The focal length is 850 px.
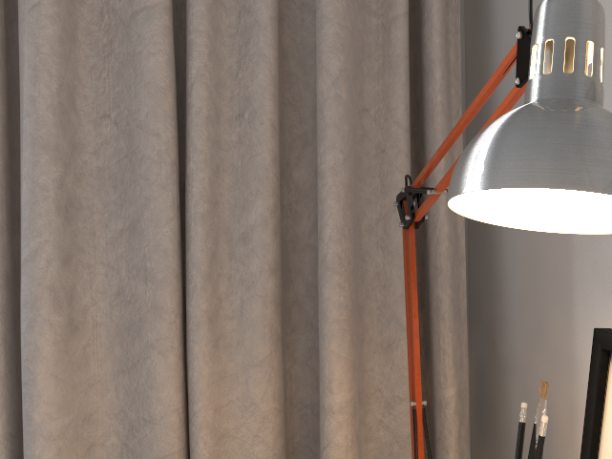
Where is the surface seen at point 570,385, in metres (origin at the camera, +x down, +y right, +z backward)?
(0.20, 0.33, -1.06)

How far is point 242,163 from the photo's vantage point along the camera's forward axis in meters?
1.21

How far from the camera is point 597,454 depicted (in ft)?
2.65

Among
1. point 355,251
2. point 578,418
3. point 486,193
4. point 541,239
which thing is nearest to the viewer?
point 486,193

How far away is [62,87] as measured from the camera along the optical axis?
1.13 m

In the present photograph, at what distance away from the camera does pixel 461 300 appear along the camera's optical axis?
124cm

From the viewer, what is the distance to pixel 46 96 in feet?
3.63

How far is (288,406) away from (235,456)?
12cm

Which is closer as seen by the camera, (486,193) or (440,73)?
(486,193)

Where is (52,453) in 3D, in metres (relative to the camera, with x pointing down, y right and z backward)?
(0.29, -0.33, -1.12)

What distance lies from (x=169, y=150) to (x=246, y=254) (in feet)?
0.59

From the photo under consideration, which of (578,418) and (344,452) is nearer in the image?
(578,418)

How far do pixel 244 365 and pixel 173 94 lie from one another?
1.28ft

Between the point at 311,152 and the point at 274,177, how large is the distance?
10 centimetres

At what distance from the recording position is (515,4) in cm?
119

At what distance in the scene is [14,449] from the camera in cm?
116

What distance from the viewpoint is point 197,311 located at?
1171mm

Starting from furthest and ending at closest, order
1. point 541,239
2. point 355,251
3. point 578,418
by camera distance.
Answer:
point 355,251, point 541,239, point 578,418

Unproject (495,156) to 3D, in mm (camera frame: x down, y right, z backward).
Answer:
(-51, 133, -587)

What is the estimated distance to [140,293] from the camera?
117 cm

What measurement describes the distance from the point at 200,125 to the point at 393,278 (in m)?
0.35

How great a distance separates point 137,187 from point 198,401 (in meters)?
0.30
